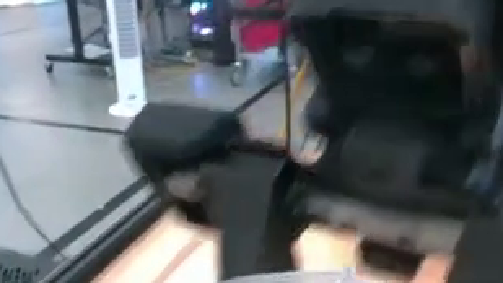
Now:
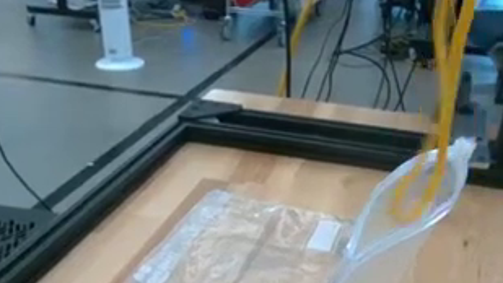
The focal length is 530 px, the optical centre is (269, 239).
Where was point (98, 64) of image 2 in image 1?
[111, 109]
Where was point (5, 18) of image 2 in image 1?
[24, 66]
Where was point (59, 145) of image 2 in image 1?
[71, 188]
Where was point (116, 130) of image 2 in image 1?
[127, 174]
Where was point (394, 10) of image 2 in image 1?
hidden
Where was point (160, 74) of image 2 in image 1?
hidden
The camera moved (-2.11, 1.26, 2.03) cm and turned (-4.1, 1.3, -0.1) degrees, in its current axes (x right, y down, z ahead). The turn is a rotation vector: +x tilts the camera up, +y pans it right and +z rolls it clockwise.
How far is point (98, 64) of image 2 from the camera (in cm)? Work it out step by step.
Same point in image 1: (111, 109)
Lens distortion: small
Without the rotation = (111, 109) rotated by (4.1, -1.3, 0.1) degrees = (95, 67)
Parallax in x = 95 - 98 = -3 px, too small to triangulate
Depth by eye ≈ 320.1 cm
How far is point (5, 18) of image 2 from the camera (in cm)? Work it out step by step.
Same point in image 1: (24, 66)
Lens distortion: small
Without the rotation = (24, 66) rotated by (4.1, -1.3, 0.1) degrees = (3, 20)
Parallax in x = 3 - 5 = -2 px, too small to triangulate
Depth by eye ≈ 408.5 cm
